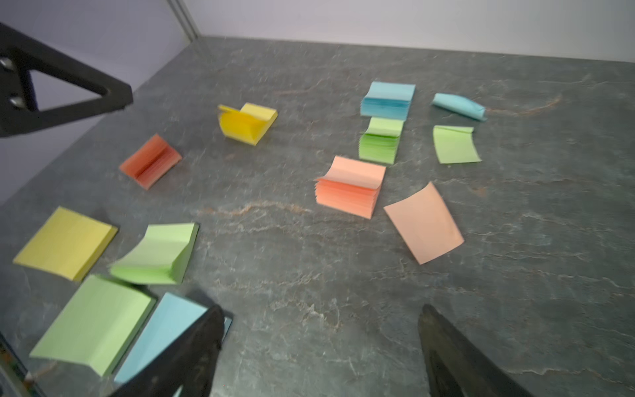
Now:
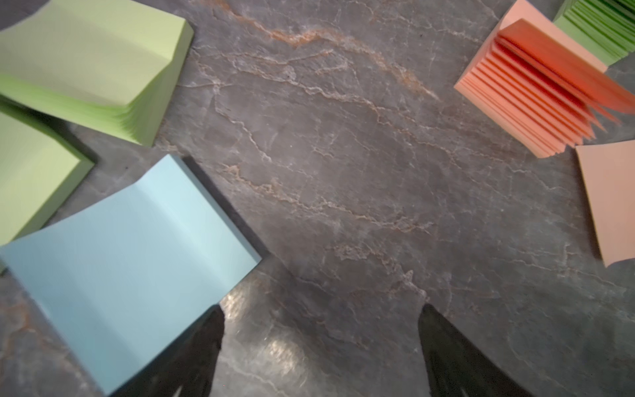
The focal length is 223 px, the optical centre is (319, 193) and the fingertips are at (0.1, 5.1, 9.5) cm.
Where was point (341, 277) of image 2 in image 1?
[275, 320]
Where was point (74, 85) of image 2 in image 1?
[151, 265]
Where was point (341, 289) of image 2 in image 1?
[276, 327]
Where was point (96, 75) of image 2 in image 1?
[159, 257]
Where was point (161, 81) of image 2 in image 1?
[185, 251]
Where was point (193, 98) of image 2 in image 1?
[199, 254]
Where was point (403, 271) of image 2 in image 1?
[308, 306]
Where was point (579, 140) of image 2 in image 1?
[372, 206]
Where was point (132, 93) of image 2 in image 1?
[173, 259]
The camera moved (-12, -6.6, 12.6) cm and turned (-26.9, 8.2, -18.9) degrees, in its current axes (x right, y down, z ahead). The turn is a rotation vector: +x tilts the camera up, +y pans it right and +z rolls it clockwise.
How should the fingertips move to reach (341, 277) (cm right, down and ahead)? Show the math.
In image 1: (275, 320)
Lens distortion: small
With the camera's turn undone = (275, 320) rotated by (26.9, -8.2, 18.9) degrees = (228, 184)
Shift in x = 228 - 341 = -113 px
Pixels from centre = 228 - 319 = -91 px
Depth = (focal length · move right - pixels from centre · move ahead) / shift = (223 · (-12) - (-91) · 12.6) / (-113) = (-2676 - (-1146.6)) / (-113) = -1529.4 / (-113) = 13.5 cm
Right of the camera ≈ 1.4 cm
Down from the camera ≈ 4.8 cm
Offset = (right, down, depth) - fingertips = (1.4, 4.8, 13.5) - (0.1, 5.1, 9.5) = (1.3, -0.3, 4.0) cm
Would the fingertips close on that exact spot? no
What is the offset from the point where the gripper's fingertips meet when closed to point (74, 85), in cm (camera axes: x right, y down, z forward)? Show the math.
In image 1: (151, 265)
Lens distortion: small, but non-square pixels can throw off triangulation
Depth by eye ≈ 11.3 cm
Right of the camera ≈ -12.5 cm
Down from the camera ≈ -5.1 cm
Offset = (right, down, depth) - fingertips = (-12.5, -5.1, 11.3) - (0.1, 5.1, 9.5) = (-12.6, -10.2, 1.8) cm
Would the fingertips close on that exact spot? no
